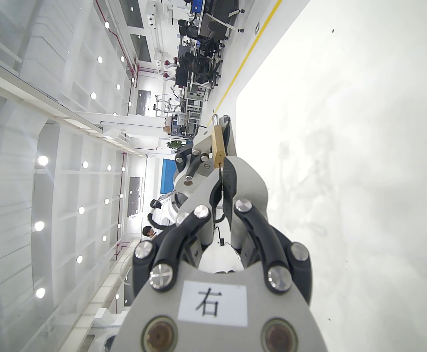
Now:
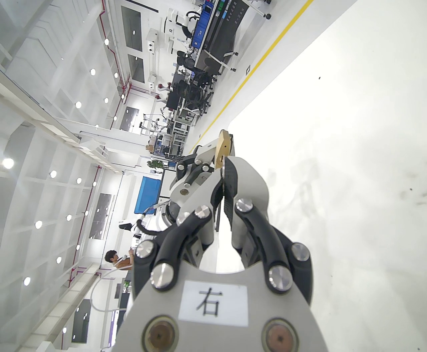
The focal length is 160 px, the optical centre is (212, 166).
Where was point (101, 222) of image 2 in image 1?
[135, 202]
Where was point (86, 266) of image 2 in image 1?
[129, 241]
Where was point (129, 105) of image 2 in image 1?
[140, 88]
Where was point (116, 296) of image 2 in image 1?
hidden
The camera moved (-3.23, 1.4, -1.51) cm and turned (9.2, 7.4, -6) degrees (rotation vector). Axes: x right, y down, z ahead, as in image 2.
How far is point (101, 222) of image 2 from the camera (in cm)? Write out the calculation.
Same point in image 1: (135, 202)
Lens distortion: too large to triangulate
Depth by eye: about 633.3 cm
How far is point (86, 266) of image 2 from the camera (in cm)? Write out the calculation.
Same point in image 1: (129, 241)
Lens distortion: too large to triangulate
Depth by eye: about 598.5 cm
